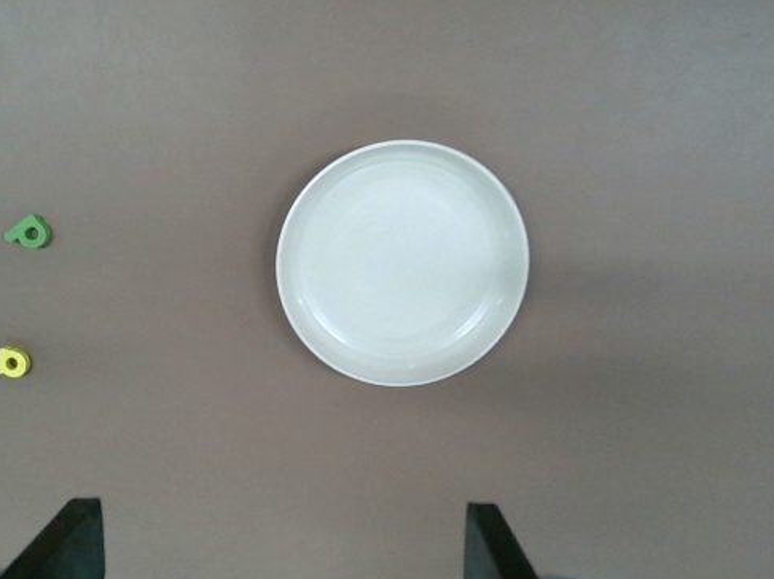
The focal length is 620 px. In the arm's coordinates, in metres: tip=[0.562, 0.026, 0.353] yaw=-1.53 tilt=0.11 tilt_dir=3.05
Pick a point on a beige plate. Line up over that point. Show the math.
Beige plate: at (405, 263)
Going straight down, the gripper lands at: (318, 270)
Error right in the image ≈ 0.071 m
Error up in the image ≈ 0.005 m
Image right, in the arm's axes = (cos(yaw), sin(yaw)) = (cos(-1.53), sin(-1.53)) = (0.041, -0.999)
Image up, in the arm's axes = (-sin(yaw), cos(yaw)) = (0.999, 0.041)
Move = error right × image right + error up × image up = 0.071 × (0.041, -0.999) + 0.005 × (0.999, 0.041) = (0.008, -0.071) m
New position = tip + move = (0.562, 0.026) + (0.008, -0.071) = (0.570, -0.045) m
Length of the move = √(0.008² + (-0.071)²) = 0.071 m
Lined up already (within 0.02 m)? 0.071 ≥ 0.02, so no
